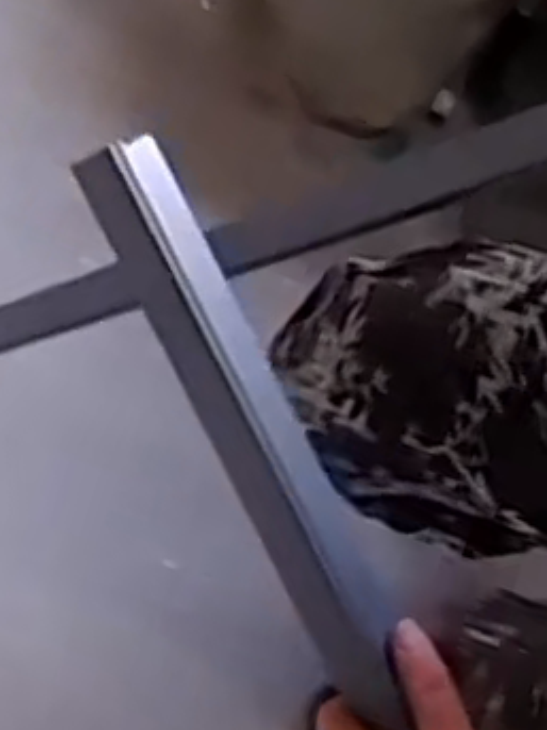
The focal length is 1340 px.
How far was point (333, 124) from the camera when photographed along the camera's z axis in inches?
61.49

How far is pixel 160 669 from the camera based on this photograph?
4.842ft

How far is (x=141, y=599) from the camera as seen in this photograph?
1480mm

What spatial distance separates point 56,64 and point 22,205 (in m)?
0.18

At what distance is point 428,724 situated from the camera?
0.61m

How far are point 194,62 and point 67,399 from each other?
424mm

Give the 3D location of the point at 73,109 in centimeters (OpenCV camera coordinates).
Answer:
(-24.2, -30.9, 158.8)

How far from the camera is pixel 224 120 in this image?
1570 mm

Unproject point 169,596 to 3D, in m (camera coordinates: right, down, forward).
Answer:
(-0.115, 0.249, 1.486)

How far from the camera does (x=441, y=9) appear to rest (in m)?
1.48

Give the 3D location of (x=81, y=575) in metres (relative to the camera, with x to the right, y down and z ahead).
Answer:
(-0.209, 0.226, 1.471)

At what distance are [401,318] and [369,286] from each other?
0.209ft

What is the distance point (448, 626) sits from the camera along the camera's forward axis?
56.87 inches

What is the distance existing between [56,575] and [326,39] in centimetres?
67.4

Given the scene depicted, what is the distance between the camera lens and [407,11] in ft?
4.90

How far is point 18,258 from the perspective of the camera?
1547 millimetres
